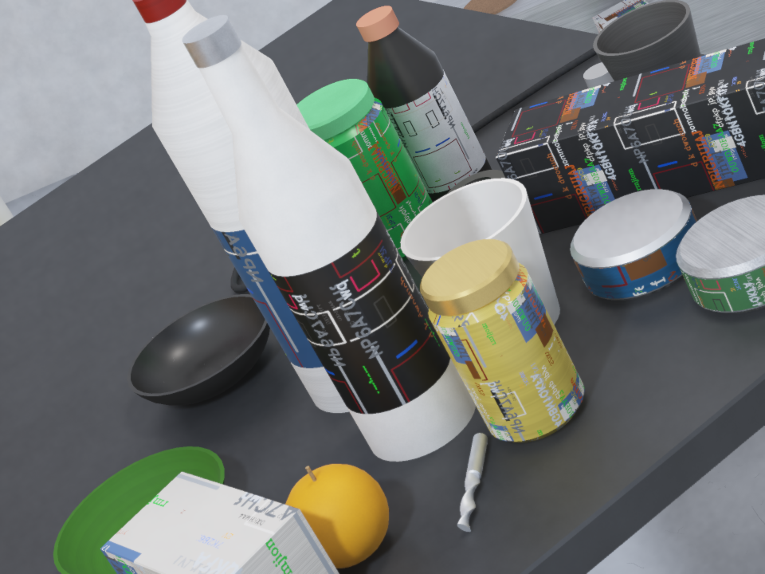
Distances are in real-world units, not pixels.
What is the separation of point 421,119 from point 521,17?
1059 millimetres

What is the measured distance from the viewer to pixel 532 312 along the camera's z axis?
105.3cm

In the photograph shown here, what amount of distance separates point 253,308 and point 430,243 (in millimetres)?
205

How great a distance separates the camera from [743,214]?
3.693ft

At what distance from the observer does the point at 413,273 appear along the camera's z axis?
133.7cm

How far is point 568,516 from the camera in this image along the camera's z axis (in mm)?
1012

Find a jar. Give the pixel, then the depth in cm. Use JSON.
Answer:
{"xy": [502, 340], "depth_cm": 104.5}

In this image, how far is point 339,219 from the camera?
105.5cm

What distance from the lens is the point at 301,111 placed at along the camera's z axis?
52.69 inches

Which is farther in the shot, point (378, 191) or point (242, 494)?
point (378, 191)

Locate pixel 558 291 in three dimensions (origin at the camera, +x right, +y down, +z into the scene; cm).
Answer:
(12.0, 0.3, 122.1)

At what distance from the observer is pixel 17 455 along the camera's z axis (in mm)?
1382

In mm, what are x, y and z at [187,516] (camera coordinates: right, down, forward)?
(-114, 134, 1045)

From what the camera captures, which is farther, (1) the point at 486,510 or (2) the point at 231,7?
(2) the point at 231,7

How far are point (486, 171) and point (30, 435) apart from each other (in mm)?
413

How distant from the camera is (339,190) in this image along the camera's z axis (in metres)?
1.05

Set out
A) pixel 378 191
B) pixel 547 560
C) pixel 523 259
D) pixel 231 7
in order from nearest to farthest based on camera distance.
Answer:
pixel 547 560 < pixel 523 259 < pixel 378 191 < pixel 231 7

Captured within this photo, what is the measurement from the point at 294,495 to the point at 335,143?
0.34 metres

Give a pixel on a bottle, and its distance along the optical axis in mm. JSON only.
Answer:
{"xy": [333, 261], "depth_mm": 1061}
